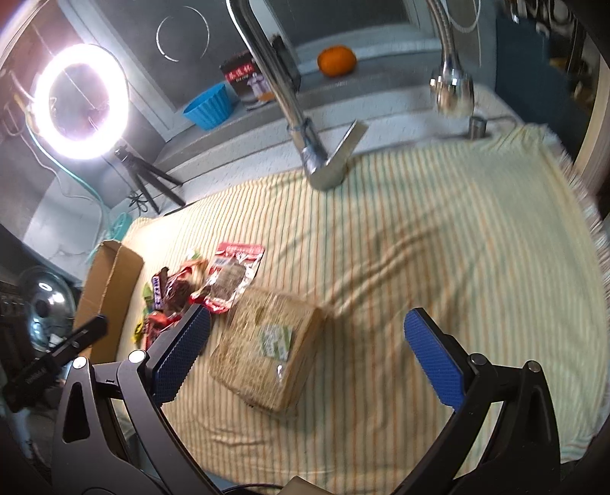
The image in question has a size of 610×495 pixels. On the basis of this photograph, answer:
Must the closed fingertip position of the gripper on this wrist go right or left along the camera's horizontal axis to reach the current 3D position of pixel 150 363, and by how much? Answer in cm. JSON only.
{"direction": "left", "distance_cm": 5.6}

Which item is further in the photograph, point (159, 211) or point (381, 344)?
point (159, 211)

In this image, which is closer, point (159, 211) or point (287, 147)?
point (287, 147)

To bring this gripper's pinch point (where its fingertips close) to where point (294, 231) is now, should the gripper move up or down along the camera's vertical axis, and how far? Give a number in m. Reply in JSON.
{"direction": "up", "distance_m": 0.049}

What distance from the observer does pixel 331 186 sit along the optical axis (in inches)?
11.22

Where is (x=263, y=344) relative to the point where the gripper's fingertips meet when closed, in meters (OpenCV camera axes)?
(-0.039, 0.056, 0.064)

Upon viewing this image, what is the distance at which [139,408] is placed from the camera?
4.0 cm

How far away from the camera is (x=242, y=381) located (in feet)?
0.592

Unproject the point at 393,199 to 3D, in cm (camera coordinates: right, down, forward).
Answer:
(10.0, -4.8, 25.2)

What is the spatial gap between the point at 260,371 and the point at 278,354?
0.023 metres

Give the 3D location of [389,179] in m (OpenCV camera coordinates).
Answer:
(0.102, -0.076, 0.266)

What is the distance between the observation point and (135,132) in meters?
0.456

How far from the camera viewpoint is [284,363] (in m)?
0.179

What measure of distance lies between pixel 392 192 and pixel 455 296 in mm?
137

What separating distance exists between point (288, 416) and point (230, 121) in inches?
19.91

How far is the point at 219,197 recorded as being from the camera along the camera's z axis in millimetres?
391

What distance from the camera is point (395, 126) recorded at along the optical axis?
14.25 inches

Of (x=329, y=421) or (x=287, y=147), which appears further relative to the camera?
(x=287, y=147)

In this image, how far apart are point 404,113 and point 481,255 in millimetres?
319

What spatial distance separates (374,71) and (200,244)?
43.2 centimetres

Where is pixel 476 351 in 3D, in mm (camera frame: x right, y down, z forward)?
(149, 96, 148)

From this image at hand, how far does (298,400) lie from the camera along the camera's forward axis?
18.5cm

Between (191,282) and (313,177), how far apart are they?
0.221 meters

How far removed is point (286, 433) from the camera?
170 millimetres

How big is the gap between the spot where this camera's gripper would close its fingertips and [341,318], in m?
0.096

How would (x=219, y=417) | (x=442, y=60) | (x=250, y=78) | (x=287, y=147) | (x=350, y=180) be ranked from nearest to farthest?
(x=442, y=60)
(x=219, y=417)
(x=350, y=180)
(x=250, y=78)
(x=287, y=147)

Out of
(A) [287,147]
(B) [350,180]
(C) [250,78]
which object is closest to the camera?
(B) [350,180]
